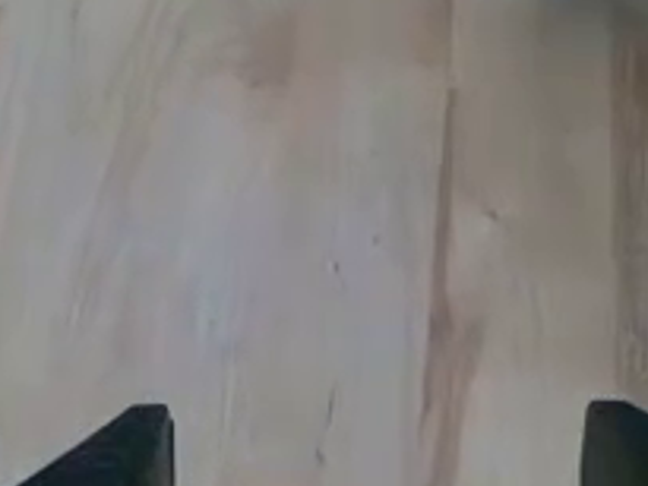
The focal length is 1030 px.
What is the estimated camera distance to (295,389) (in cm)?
25.5

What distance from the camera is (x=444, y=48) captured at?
0.308 m

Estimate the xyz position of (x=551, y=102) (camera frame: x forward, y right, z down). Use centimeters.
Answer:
(29.8, 6.5, -4.0)

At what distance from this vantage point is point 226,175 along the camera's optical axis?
287 millimetres

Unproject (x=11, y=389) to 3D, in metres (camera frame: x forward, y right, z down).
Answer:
(0.255, -0.079, 0.037)

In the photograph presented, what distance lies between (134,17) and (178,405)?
0.422 feet

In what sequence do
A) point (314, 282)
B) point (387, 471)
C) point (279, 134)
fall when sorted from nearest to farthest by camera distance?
point (387, 471)
point (314, 282)
point (279, 134)

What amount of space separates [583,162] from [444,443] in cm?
9.2

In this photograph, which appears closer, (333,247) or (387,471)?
(387,471)

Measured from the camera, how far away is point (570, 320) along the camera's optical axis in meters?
0.264

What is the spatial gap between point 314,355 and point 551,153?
90mm

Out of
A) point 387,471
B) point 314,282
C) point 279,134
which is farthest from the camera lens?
point 279,134

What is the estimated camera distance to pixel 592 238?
0.276 meters

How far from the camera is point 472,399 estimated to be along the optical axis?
254 millimetres

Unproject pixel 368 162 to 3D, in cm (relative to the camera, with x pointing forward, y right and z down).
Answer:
(28.8, 1.2, -2.2)

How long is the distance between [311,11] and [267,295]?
0.098m

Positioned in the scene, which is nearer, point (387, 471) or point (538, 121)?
point (387, 471)

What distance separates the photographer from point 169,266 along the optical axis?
272 millimetres

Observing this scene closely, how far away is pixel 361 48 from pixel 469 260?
0.077 meters

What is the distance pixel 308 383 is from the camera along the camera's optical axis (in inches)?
10.07

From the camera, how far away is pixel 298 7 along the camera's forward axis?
12.45 inches

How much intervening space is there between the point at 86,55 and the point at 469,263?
0.430ft
